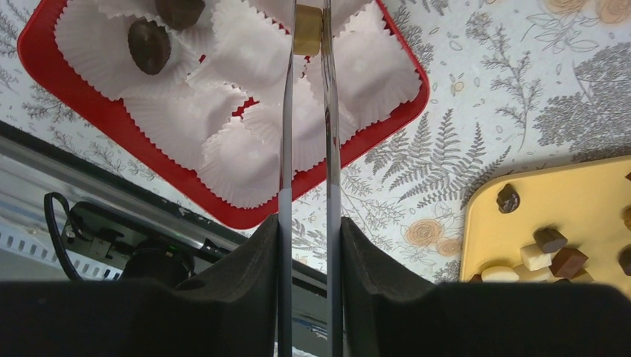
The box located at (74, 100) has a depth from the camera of 20.1 cm.
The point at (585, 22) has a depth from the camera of 22.8 cm.
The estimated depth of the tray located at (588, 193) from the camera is 31.3 cm.
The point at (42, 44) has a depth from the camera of 19.2 cm.
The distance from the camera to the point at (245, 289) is 6.6 cm.
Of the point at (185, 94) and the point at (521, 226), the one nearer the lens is the point at (185, 94).
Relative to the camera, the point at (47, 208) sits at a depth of 29.6 cm.
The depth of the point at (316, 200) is 31.4 cm.
